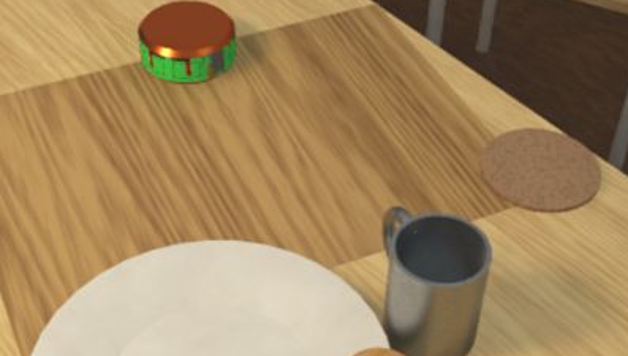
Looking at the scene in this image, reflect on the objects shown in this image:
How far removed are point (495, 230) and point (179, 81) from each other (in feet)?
1.009

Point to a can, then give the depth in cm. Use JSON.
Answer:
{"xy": [187, 41], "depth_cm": 90.6}

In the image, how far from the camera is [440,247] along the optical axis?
27.86 inches

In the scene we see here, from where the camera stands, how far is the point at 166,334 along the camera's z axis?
0.710m

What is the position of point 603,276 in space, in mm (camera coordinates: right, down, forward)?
(214, 72, 762)

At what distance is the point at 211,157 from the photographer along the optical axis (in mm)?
850

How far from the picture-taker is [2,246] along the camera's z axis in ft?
2.540

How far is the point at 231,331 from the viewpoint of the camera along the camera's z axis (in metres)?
0.713

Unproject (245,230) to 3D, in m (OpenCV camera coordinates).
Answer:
(-0.051, 0.040, 0.790)

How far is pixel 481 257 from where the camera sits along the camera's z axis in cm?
68.2

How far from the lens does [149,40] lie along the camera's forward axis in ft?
2.975

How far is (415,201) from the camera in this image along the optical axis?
816mm
